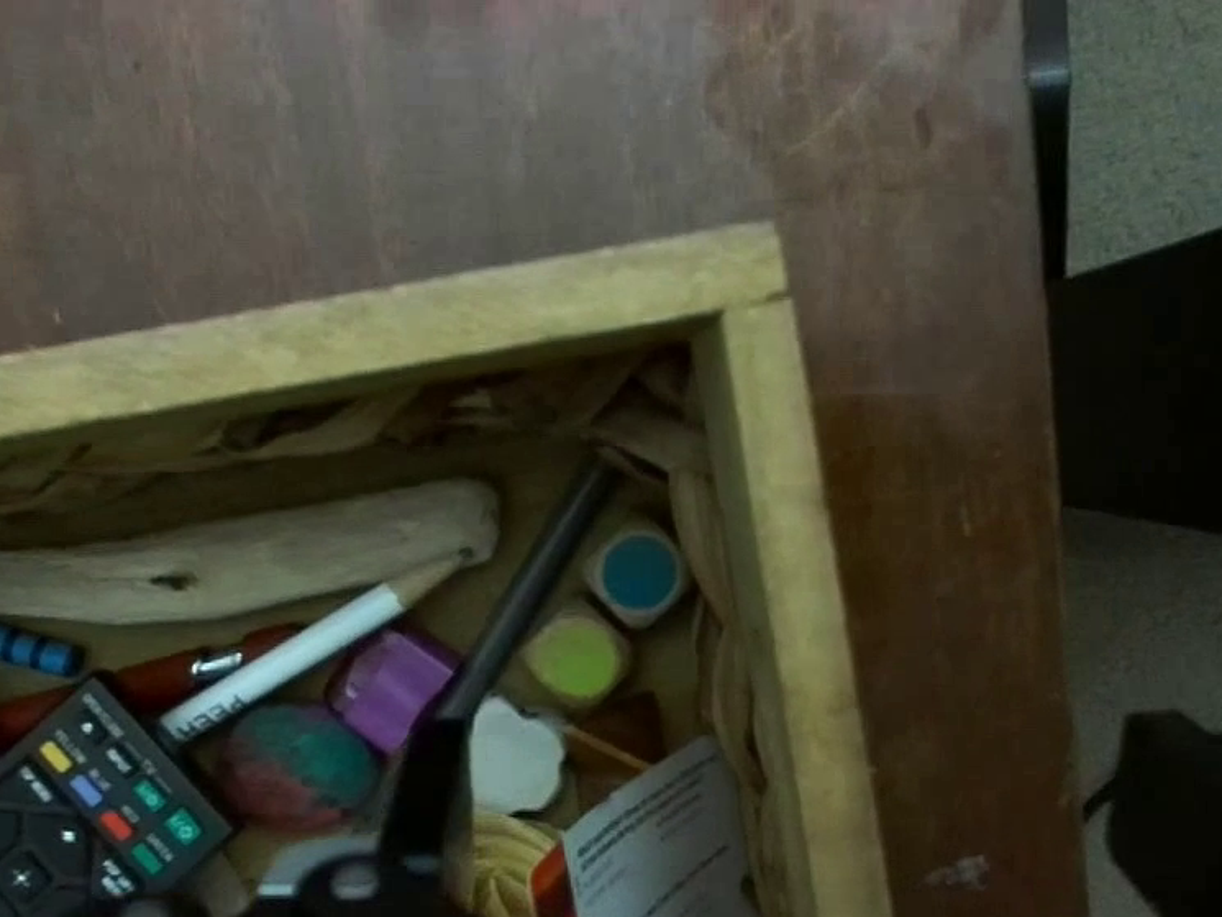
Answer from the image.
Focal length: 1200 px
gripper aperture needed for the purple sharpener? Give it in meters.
0.020m
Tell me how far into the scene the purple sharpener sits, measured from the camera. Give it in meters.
0.273m
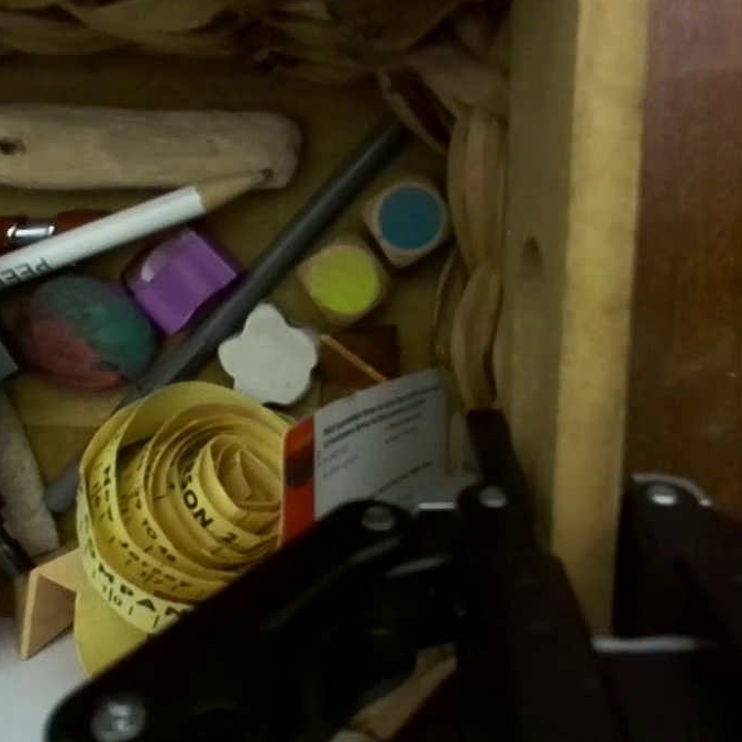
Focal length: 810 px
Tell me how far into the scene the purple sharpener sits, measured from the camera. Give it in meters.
0.211m
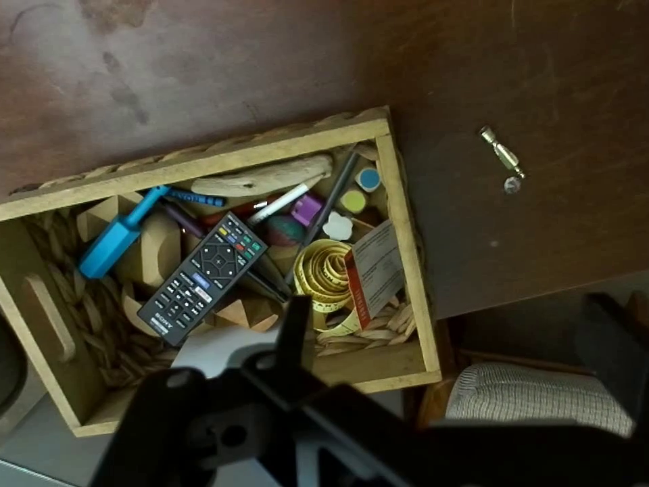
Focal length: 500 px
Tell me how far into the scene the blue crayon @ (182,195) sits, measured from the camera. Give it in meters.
0.450m
